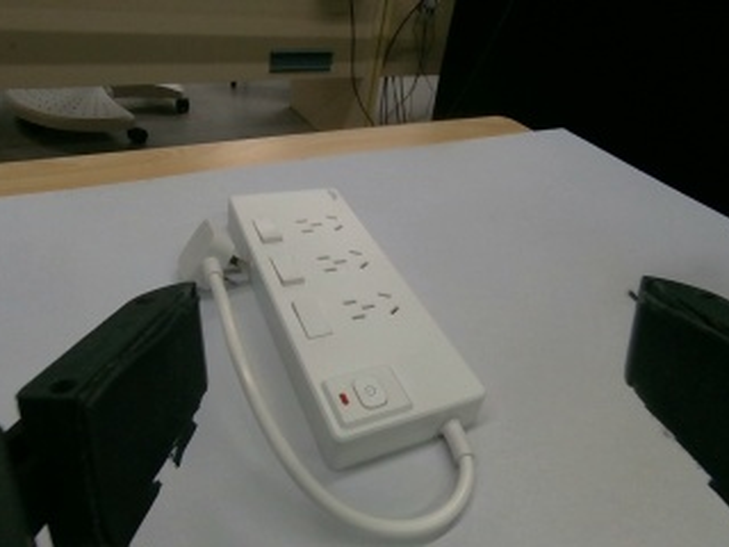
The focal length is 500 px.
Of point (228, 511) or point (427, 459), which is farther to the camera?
point (427, 459)

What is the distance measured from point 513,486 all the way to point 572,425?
6.0 centimetres

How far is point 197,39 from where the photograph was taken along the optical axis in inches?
53.37

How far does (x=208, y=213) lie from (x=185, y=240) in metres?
0.040

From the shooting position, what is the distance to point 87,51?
1.248 metres

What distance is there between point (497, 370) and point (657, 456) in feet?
0.312

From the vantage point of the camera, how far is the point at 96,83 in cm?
130.3

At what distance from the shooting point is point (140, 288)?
308 mm

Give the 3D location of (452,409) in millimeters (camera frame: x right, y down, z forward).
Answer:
(44, 67, 246)

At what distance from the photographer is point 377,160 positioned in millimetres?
505

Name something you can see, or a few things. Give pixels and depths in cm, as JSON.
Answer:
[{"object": "strip", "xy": [349, 317], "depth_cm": 28.1}]

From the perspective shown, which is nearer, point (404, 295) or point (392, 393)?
point (392, 393)

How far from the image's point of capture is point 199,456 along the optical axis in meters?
0.229

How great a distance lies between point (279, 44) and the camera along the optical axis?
147.2cm

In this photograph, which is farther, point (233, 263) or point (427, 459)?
point (233, 263)

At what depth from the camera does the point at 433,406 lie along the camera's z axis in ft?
0.792

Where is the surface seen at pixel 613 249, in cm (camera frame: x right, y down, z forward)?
(22.3, -2.1, 44.0)

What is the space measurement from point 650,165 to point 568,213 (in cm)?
63.4
